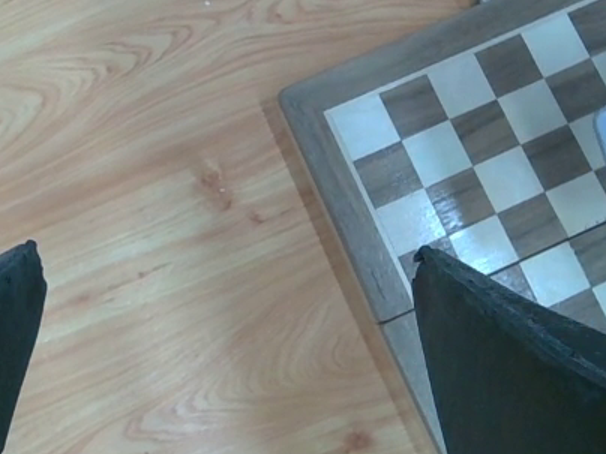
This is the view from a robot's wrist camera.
Of the two, the spot at (483, 381) and the spot at (77, 435), the farther is the spot at (77, 435).
In camera coordinates, the spot at (50, 444) has a depth of 372mm.
The spot at (426, 204) has a depth from the camera of 374mm.
The distance from the camera to the spot at (330, 147) is 373mm.
Looking through the camera, the spot at (179, 149) is about 390mm away.
From where the picture was taken, the spot at (503, 128) is about 382mm away.
A string stretched from the spot at (483, 381) to the spot at (330, 147) would measure 268mm.
